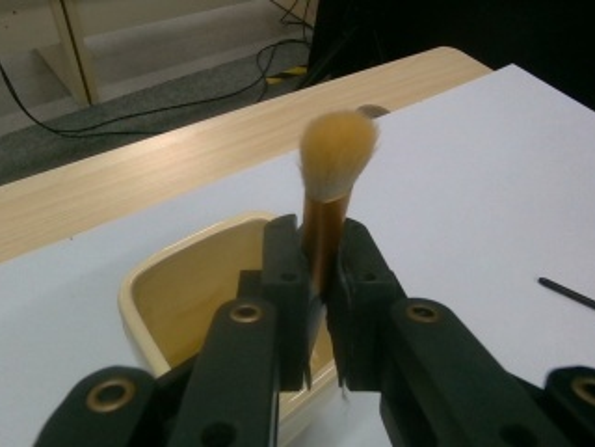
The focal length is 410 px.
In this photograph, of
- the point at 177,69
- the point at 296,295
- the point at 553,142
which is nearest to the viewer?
the point at 296,295

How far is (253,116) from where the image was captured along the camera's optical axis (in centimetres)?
44.8

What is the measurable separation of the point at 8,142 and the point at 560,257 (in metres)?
1.48

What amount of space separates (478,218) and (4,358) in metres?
0.38

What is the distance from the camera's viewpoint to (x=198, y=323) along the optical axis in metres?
0.22

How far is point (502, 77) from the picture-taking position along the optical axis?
1.809 feet

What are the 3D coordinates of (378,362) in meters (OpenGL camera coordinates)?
(0.016, -0.027, -0.081)

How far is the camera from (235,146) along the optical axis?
41.3 cm

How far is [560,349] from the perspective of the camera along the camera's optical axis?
0.986 ft

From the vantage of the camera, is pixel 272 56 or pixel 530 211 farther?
pixel 272 56

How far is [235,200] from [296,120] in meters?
0.16

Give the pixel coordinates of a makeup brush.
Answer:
(339,157)

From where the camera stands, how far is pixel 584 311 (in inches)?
12.80

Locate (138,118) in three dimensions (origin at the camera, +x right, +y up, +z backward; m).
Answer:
(-0.574, 0.378, -1.417)

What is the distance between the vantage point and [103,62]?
1442 mm

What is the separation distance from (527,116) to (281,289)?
0.52 metres

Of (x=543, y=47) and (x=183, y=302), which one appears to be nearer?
(x=183, y=302)

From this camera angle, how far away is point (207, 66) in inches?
67.20
